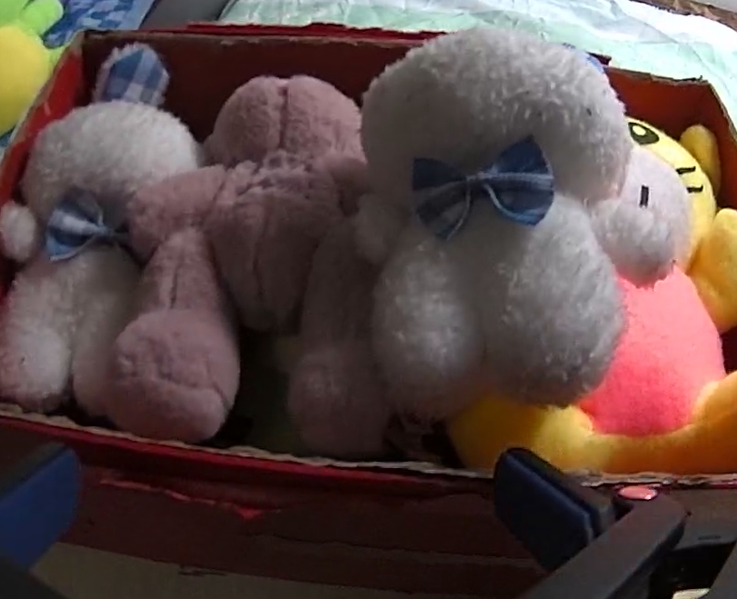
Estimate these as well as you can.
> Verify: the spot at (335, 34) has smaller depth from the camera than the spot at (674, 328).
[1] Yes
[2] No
2
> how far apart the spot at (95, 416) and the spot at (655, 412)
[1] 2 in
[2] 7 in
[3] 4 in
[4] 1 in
2
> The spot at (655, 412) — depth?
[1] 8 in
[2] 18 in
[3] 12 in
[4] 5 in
1
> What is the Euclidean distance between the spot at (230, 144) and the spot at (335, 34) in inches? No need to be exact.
3 in.
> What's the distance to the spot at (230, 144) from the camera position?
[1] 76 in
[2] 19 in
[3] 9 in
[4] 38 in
3
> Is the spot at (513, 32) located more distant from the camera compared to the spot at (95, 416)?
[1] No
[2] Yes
1
